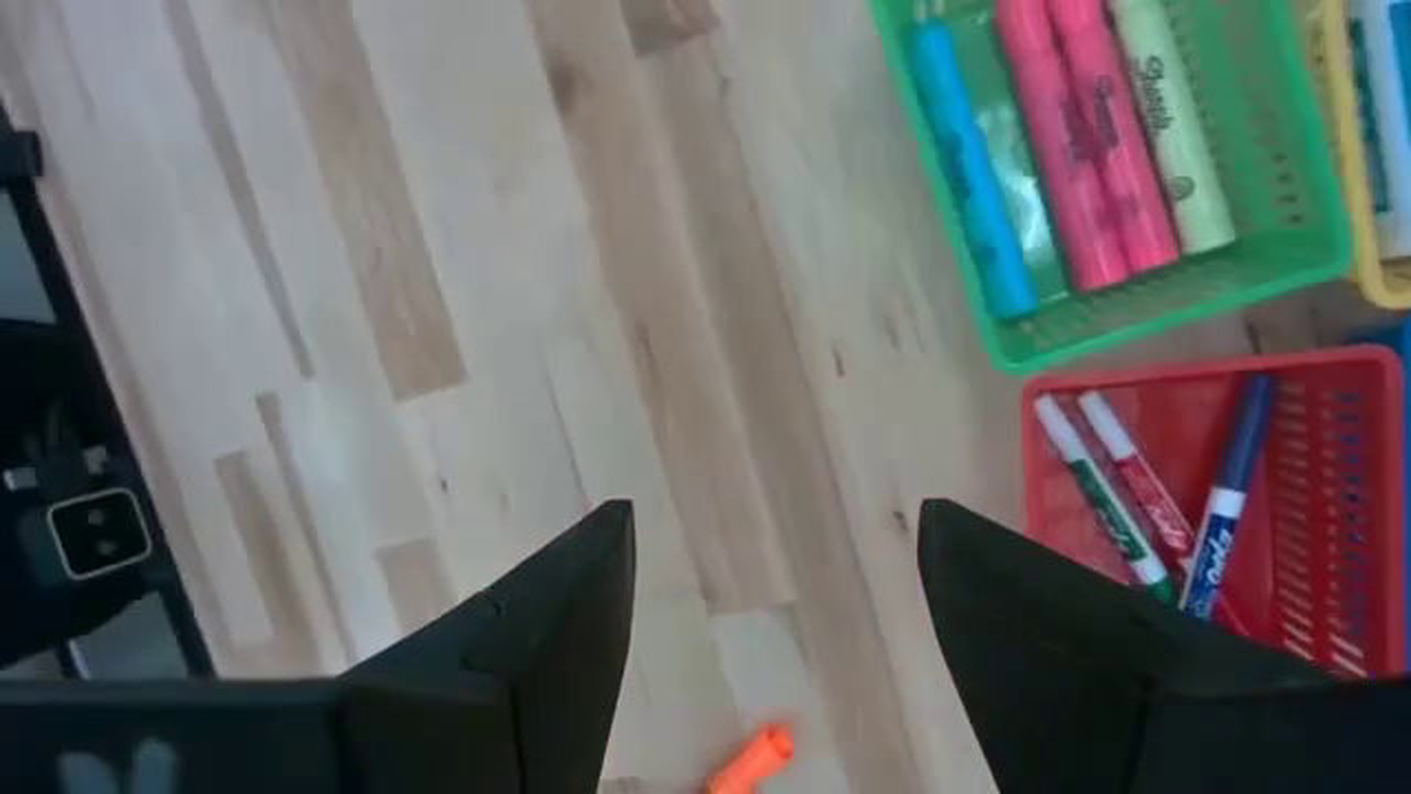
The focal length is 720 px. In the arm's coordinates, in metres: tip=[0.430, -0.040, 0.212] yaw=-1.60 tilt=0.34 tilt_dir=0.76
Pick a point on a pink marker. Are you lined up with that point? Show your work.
Pink marker: pixel (1081, 206)
Going straight down, the gripper lands at: (854, 385)
Gap right in the image ≈ 0.086 m
Gap up in the image ≈ 0.073 m
Image right, in the arm's axes = (cos(yaw), sin(yaw)) = (cos(-1.60), sin(-1.60)) = (-0.029, -1.000)
Image up, in the arm's axes = (-sin(yaw), cos(yaw)) = (1.000, -0.029)
Move = gap right * image right + gap up * image up = 0.086 * (-0.029, -1.000) + 0.073 * (1.000, -0.029) = (0.071, -0.088) m
New position = tip + move = (0.430, -0.040) + (0.071, -0.088) = (0.501, -0.128) m
Distance to move = sqrt(0.071^2 + (-0.088)^2) = 0.113 m
Lined up (within 0.02 m)? 0.113 >= 0.02, so no
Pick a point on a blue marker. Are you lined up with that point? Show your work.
Blue marker: pixel (1242, 453)
Going straight down, the gripper lands at: (854, 385)
Gap right in the image ≈ 0.150 m
Gap up in the image ≈ -0.022 m
Image right, in the arm's axes = (cos(yaw), sin(yaw)) = (cos(-1.60), sin(-1.60)) = (-0.029, -1.000)
Image up, in the arm's axes = (-sin(yaw), cos(yaw)) = (1.000, -0.029)
Move = gap right * image right + gap up * image up = 0.150 * (-0.029, -1.000) + (-0.022) * (1.000, -0.029) = (-0.026, -0.149) m
New position = tip + move = (0.430, -0.040) + (-0.026, -0.149) = (0.404, -0.189) m
Distance to move = sqrt((-0.026)^2 + (-0.149)^2) = 0.151 m
Lined up (within 0.02 m)? 0.151 >= 0.02, so no
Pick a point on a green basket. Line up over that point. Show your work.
Green basket: pixel (1237, 34)
Going straight down, the gripper lands at: (854, 385)
Gap right in the image ≈ 0.126 m
Gap up in the image ≈ 0.125 m
Image right, in the arm's axes = (cos(yaw), sin(yaw)) = (cos(-1.60), sin(-1.60)) = (-0.029, -1.000)
Image up, in the arm's axes = (-sin(yaw), cos(yaw)) = (1.000, -0.029)
Move = gap right * image right + gap up * image up = 0.126 * (-0.029, -1.000) + 0.125 * (1.000, -0.029) = (0.121, -0.130) m
New position = tip + move = (0.430, -0.040) + (0.121, -0.130) = (0.551, -0.170) m
Distance to move = sqrt(0.121^2 + (-0.130)^2) = 0.178 m
Lined up already (within 0.02 m)? 0.178 >= 0.02, so no
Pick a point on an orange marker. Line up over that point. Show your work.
Orange marker: pixel (766, 753)
Going straight down, the gripper lands at: (854, 385)
Gap right in the image ≈ -0.037 m
Gap up in the image ≈ -0.179 m
Image right, in the arm's axes = (cos(yaw), sin(yaw)) = (cos(-1.60), sin(-1.60)) = (-0.029, -1.000)
Image up, in the arm's axes = (-sin(yaw), cos(yaw)) = (1.000, -0.029)
Move = gap right * image right + gap up * image up = -0.037 * (-0.029, -1.000) + (-0.179) * (1.000, -0.029) = (-0.178, 0.042) m
New position = tip + move = (0.430, -0.040) + (-0.178, 0.042) = (0.252, 0.002) m
Distance to move = sqrt((-0.178)^2 + 0.042^2) = 0.183 m
Lined up already (within 0.02 m)? 0.183 >= 0.02, so no
